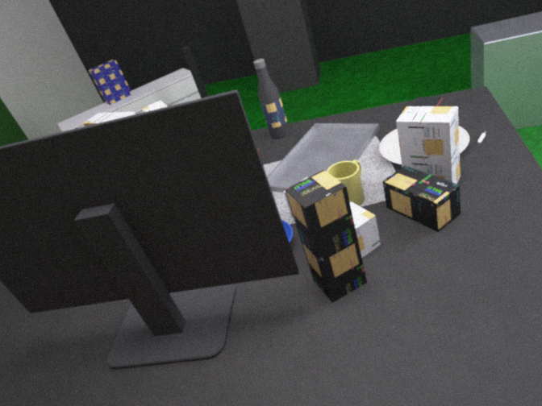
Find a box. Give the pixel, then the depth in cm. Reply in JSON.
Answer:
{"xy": [423, 197], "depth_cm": 77.5}

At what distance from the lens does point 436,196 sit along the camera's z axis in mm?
767

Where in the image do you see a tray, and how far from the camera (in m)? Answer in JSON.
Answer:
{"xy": [322, 151], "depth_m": 1.144}

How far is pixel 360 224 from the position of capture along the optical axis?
0.756 m

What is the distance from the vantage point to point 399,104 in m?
1.254

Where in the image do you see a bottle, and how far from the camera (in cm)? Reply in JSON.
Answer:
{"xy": [271, 103], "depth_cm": 122.2}

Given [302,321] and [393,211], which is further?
[393,211]

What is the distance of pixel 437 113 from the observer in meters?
0.815

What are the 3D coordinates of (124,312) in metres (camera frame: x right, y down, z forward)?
(-0.289, 0.218, 0.857)

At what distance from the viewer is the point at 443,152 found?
82.2 cm

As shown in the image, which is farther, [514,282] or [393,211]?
[393,211]

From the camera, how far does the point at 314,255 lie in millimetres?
687

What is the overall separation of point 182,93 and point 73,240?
215.9cm

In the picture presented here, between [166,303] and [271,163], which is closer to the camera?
[166,303]

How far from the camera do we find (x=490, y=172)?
0.888 m

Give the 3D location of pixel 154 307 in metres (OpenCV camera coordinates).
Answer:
(-0.194, 0.174, 0.723)

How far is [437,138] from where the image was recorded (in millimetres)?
809

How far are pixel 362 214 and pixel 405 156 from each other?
0.187m

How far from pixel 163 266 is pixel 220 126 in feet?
0.908

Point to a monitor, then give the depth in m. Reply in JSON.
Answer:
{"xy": [137, 214], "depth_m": 0.640}

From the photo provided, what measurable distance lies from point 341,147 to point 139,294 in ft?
2.168
